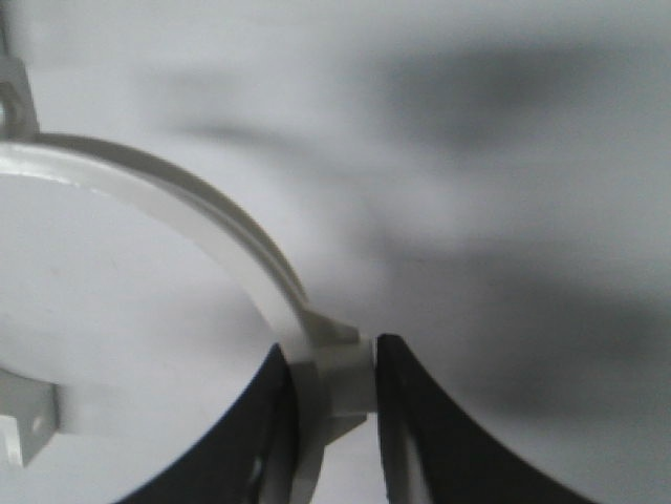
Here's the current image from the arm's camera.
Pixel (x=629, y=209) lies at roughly 0.156 metres from the camera.
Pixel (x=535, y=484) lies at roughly 0.063 metres from the camera.
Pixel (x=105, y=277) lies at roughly 0.177 metres from the camera.
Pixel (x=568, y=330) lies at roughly 0.168 metres from the camera.
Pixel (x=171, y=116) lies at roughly 0.161 metres from the camera.
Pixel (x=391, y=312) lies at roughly 0.172 metres from the camera.
